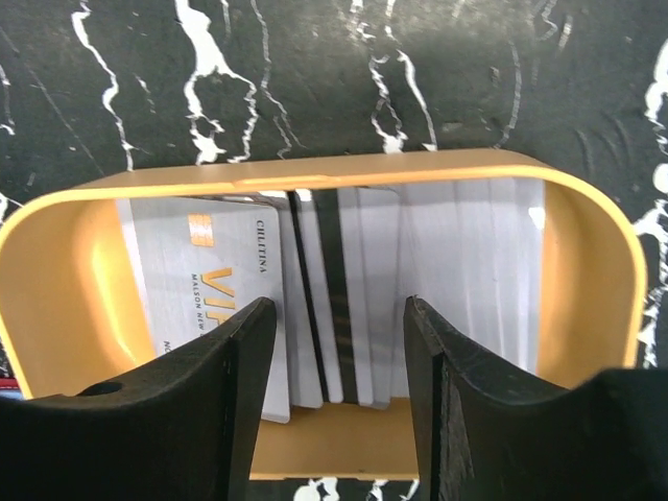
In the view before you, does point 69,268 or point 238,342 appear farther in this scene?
point 69,268

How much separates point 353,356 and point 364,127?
0.080 meters

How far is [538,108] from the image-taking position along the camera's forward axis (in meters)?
0.142

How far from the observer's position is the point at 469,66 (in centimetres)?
14.1

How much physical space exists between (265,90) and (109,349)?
0.117 m

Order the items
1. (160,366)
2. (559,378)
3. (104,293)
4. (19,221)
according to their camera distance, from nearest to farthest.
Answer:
1. (160,366)
2. (19,221)
3. (559,378)
4. (104,293)

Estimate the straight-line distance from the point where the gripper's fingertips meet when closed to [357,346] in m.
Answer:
0.019

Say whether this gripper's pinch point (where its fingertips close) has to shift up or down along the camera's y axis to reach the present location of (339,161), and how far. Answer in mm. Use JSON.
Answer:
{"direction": "up", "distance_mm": 45}

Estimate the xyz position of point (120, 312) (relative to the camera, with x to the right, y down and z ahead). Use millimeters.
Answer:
(-83, 24, 182)

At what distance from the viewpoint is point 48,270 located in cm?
15.6

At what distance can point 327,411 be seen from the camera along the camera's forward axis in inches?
6.76

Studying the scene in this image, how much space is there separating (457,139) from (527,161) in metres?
0.035

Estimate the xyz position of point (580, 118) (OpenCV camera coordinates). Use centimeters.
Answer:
(8.0, -4.3, 14.2)

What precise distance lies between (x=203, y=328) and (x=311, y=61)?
0.321 feet

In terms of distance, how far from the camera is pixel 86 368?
0.563ft

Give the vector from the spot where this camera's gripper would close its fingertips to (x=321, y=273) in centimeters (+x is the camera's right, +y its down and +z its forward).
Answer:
(-0.5, -1.1, 0.1)

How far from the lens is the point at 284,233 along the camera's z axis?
0.478 feet

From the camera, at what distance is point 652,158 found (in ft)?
0.469

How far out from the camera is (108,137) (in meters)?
0.163

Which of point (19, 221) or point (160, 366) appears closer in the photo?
point (160, 366)

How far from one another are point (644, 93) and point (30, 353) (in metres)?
0.214

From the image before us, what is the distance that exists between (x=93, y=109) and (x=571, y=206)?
160mm

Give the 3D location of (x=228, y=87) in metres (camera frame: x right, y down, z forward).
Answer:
(-0.035, -0.054, 0.152)

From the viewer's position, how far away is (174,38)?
149 millimetres

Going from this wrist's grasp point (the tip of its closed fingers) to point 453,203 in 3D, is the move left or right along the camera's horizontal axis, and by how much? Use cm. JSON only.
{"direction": "right", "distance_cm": 3.6}

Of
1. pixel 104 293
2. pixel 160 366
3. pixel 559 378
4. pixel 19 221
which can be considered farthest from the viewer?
pixel 104 293

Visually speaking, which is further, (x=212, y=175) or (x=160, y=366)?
(x=212, y=175)
